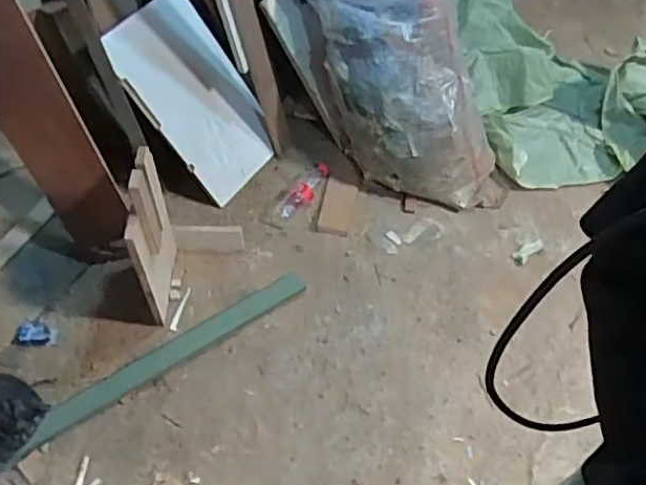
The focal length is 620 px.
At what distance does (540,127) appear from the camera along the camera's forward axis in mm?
1902

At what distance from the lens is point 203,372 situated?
144.7 cm

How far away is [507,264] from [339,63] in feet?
2.22

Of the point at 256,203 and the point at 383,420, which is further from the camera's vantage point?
the point at 256,203

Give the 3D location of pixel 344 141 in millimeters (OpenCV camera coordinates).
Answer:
(65, -287, 1762)

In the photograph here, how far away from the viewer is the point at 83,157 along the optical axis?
4.544ft

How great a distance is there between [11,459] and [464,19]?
1697 mm

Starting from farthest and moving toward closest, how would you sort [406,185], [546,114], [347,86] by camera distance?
[546,114] > [406,185] > [347,86]

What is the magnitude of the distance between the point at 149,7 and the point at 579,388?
4.615ft

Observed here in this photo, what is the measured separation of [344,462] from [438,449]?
208 mm

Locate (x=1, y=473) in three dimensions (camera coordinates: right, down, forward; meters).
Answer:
(-0.662, 0.479, 1.319)

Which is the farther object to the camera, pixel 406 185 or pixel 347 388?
pixel 406 185

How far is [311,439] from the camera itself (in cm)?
137.9

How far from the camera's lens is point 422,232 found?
66.38 inches

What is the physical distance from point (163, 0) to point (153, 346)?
0.88 meters

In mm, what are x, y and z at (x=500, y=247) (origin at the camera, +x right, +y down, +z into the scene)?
(483, 13, 1656)

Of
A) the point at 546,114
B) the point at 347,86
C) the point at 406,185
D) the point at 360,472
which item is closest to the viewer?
the point at 360,472

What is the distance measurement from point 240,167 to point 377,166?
0.40 m

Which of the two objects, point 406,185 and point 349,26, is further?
point 406,185

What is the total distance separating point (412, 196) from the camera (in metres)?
1.71

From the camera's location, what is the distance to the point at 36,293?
5.078ft

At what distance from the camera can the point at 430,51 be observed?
151.0 cm

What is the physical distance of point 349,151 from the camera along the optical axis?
1772 mm
